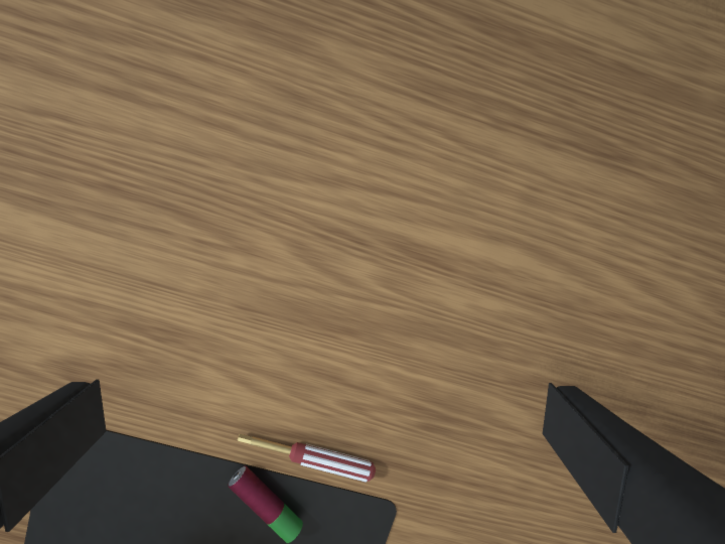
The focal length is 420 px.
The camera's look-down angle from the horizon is 79 degrees.
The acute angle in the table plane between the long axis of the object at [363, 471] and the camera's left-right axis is 18 degrees.
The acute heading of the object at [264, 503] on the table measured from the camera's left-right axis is 50 degrees.
